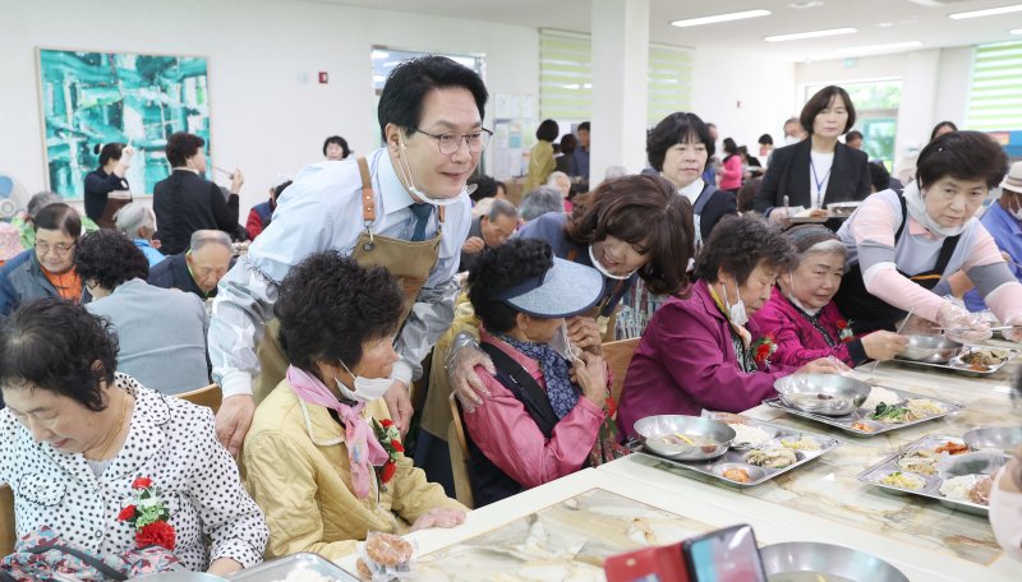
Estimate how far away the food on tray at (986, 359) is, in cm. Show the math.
Endpoints: (961, 355), (1007, 360)
Actual size ≈ 15.2 cm
Apparent size = √((1007 − 961)² + (360 − 355)²) = 46 px
Focal length ≈ 780 px
Distance = focal length × actual size ÷ apparent size = 780 × 15.2 ÷ 46 = 257.7 cm
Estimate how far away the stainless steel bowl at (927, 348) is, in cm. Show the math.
Endpoints: (905, 348), (961, 348)
Actual size ≈ 18.3 cm
Apparent size = 961 − 905 = 56 px
Distance = focal length × actual size ÷ apparent size = 780 × 18.3 ÷ 56 = 254.9 cm
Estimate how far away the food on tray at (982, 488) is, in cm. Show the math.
Endpoints: (986, 475), (980, 504)
Actual size ≈ 5.6 cm
Apparent size = √((986 − 980)² + (504 − 475)²) = 30 px
Distance = focal length × actual size ÷ apparent size = 780 × 5.6 ÷ 30 = 145.6 cm
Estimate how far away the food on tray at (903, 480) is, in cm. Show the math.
Endpoints: (883, 478), (925, 484)
Actual size ≈ 8.5 cm
Apparent size = √((925 − 883)² + (484 − 478)²) = 42 px
Distance = focal length × actual size ÷ apparent size = 780 × 8.5 ÷ 42 = 157.9 cm
